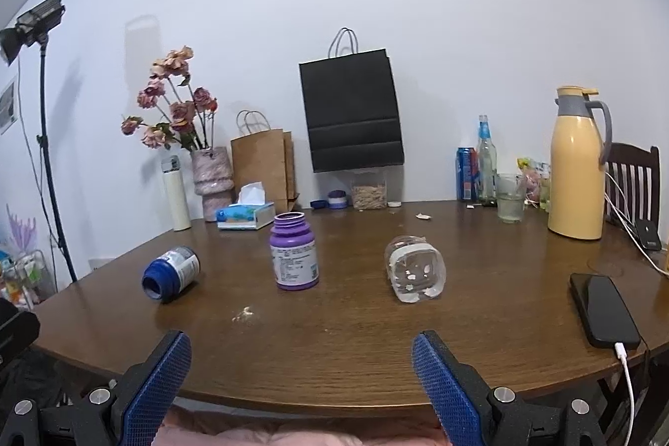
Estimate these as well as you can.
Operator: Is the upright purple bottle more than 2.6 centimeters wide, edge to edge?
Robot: Yes.
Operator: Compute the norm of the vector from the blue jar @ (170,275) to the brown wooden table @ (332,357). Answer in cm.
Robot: Roughly 26.6 centimeters.
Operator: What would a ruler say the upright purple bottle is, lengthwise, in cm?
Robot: That's around 10.6 centimeters.
